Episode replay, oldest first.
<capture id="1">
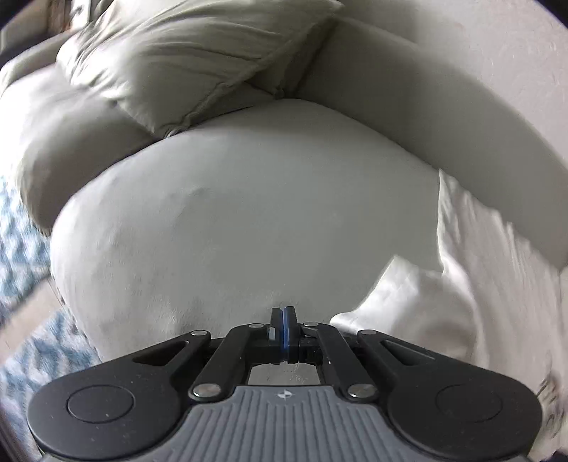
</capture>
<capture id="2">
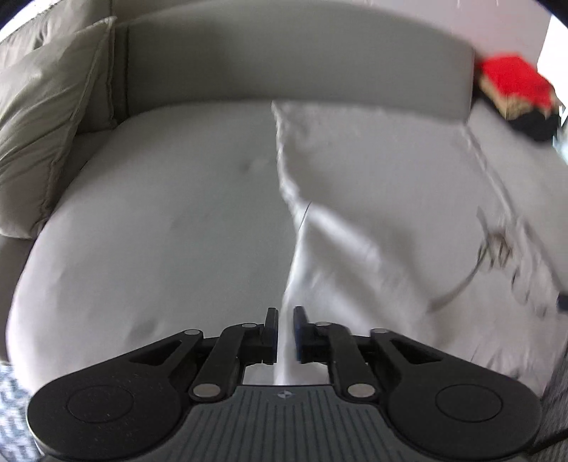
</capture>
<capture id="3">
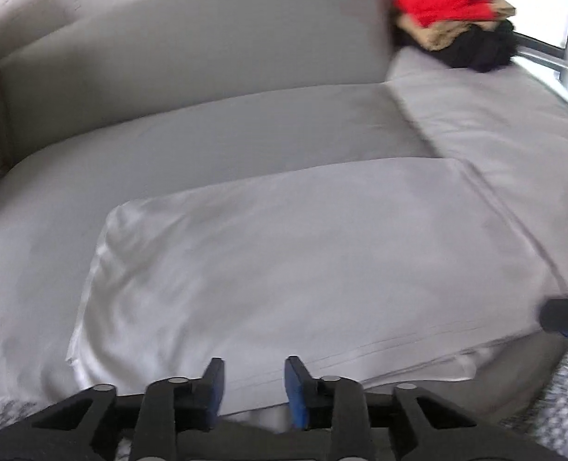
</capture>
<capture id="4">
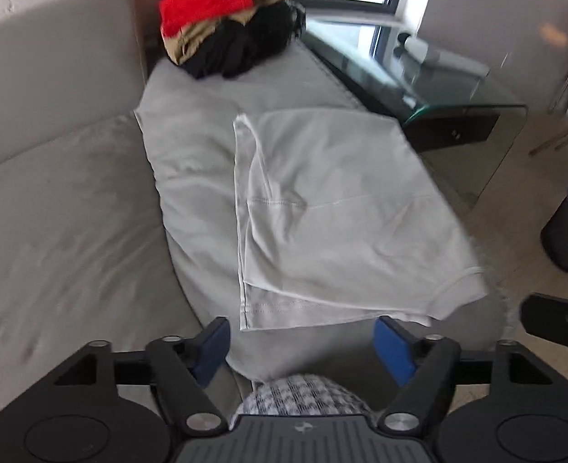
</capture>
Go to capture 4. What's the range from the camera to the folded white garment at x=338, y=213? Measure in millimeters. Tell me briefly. About 349 mm from the camera.
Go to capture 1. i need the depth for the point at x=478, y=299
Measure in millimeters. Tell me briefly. It's roughly 327 mm from the lens.
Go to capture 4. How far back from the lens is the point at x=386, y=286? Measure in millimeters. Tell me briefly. It's 300 mm away.
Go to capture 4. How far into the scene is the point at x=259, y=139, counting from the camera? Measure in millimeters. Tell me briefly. Looks like 420 mm.
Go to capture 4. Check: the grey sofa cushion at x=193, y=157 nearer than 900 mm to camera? yes
